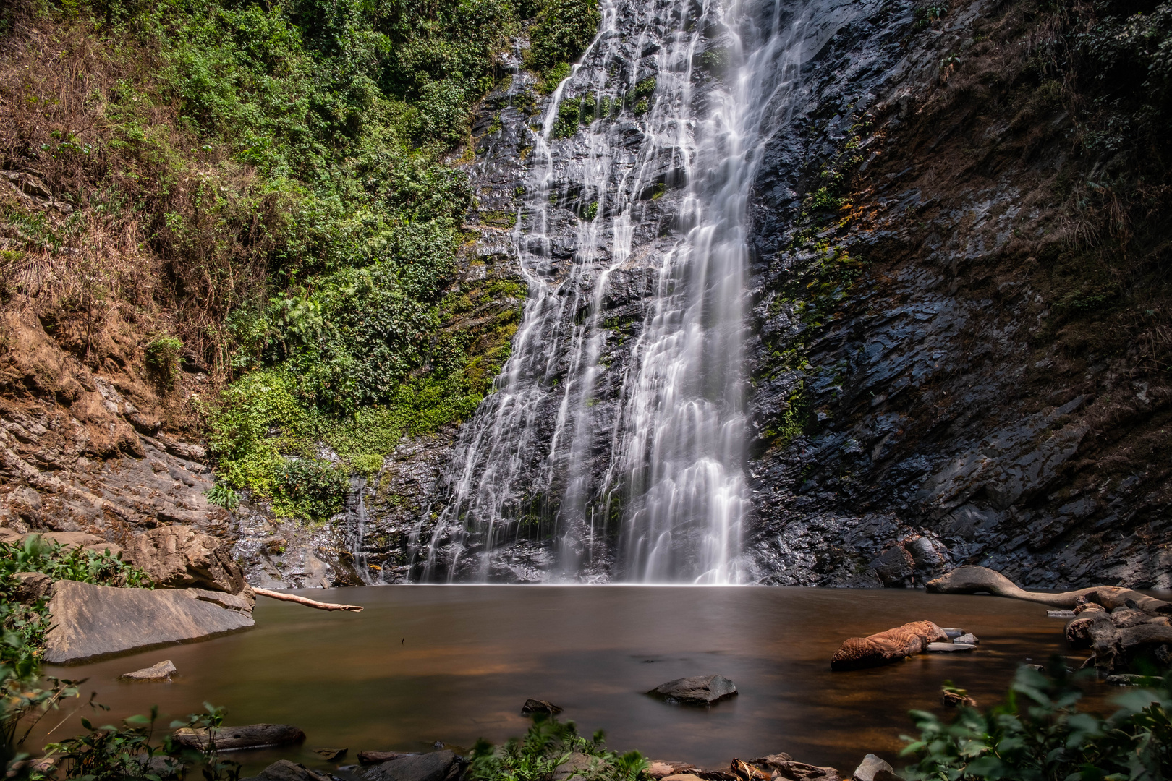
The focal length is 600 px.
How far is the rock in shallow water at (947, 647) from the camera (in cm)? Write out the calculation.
Edges: (926, 647), (975, 647)
Real size ≈ 39.2 cm
Size in the image = 975 - 926 = 49 px
Distance from the camera = focal length · real size / size in the image = 600 · 39.2 / 49 = 480.0 cm
